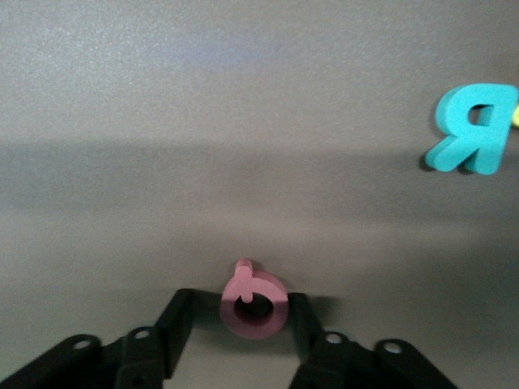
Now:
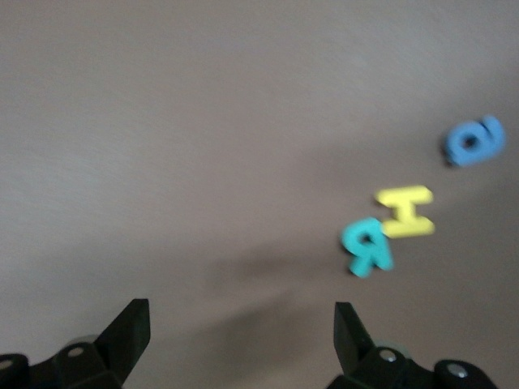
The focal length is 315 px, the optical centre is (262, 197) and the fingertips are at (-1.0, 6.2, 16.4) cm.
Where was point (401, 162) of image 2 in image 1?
out of view
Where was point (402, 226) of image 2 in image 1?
out of view
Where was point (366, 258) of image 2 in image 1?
[466, 142]
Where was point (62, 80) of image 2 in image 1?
out of view
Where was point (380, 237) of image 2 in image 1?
[505, 121]
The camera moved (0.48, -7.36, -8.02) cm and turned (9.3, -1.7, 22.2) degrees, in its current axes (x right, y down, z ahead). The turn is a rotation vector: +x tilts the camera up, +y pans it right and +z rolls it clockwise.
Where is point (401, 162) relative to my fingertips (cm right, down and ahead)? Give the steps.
In image 1: out of view, so can't triangulate
Depth by eye ≈ 20.3 cm
Right of the camera = (x - centre x) * depth / focal length = (401 - 262) * 20.3 / 315 = 9.0 cm
Down from the camera = (y - centre y) * depth / focal length = (162 - 197) * 20.3 / 315 = -2.3 cm
Offset = (right, down, depth) - fingertips = (9.0, -2.3, 20.3) - (-1.0, 6.2, 16.4) = (10.0, -8.5, 3.9) cm
If I closed now, would that point be between the fingertips? no
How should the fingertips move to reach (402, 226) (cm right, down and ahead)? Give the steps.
In image 1: out of view, so can't triangulate
Depth by eye ≈ 19.9 cm
Right of the camera = (x - centre x) * depth / focal length = (402 - 262) * 19.9 / 315 = 8.8 cm
Down from the camera = (y - centre y) * depth / focal length = (226 - 197) * 19.9 / 315 = 1.8 cm
Offset = (right, down, depth) - fingertips = (8.8, 1.8, 19.9) - (-1.0, 6.2, 16.4) = (9.8, -4.4, 3.5) cm
If I closed now, would that point be between the fingertips? no
